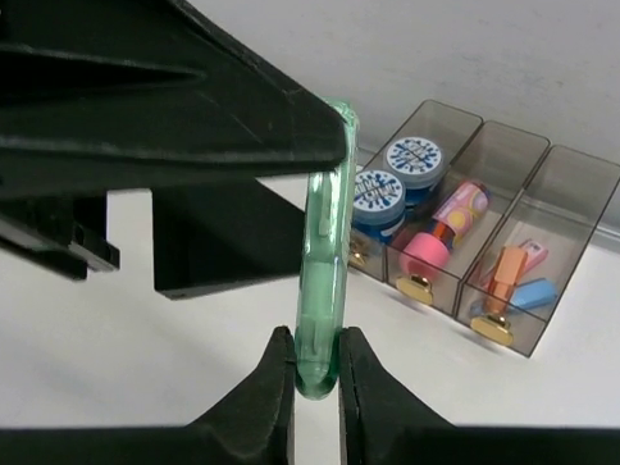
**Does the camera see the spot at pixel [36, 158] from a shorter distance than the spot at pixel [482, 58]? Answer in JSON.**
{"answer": true}

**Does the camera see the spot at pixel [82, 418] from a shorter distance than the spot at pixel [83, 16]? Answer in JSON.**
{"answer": false}

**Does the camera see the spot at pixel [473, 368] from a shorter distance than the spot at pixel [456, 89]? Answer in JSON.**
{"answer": true}

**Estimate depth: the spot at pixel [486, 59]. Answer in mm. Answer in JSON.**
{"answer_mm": 545}

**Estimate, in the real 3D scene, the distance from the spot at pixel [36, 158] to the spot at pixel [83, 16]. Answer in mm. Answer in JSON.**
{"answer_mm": 37}

